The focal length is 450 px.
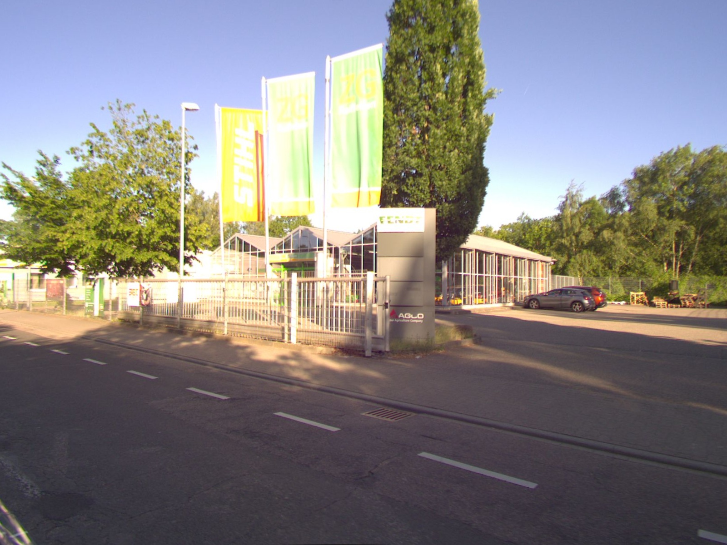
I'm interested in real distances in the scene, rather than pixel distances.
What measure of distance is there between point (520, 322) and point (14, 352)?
54.4 ft

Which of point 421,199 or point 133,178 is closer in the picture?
point 421,199

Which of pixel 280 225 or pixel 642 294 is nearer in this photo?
pixel 642 294

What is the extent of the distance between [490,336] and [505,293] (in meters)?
20.2

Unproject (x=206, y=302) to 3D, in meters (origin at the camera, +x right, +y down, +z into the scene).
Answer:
(-4.53, 0.84, 12.87)

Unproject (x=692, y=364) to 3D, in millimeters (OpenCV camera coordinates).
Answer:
(6095, 1655, 8756)

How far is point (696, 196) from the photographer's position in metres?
47.4

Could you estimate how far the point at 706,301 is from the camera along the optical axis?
41.3 metres

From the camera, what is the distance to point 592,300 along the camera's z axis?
29.7 meters

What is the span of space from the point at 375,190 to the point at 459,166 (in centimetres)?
265

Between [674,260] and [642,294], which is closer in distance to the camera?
[642,294]

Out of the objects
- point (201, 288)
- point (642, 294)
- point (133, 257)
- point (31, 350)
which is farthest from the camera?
point (642, 294)

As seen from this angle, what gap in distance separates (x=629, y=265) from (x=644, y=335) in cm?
4301

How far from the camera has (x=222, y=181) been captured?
13.7 m

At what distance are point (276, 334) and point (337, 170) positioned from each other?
4.87 m

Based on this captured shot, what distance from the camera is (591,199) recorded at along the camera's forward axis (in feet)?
174

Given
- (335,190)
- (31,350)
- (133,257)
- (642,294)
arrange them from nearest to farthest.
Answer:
(31,350) < (335,190) < (133,257) < (642,294)

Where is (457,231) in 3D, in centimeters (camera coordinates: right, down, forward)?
(270, -115, 1328)

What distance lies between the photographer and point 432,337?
37.8 ft

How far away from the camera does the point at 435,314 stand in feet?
38.2

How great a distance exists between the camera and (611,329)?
16238mm

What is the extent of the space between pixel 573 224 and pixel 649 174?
28.8ft

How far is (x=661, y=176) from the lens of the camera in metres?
48.2
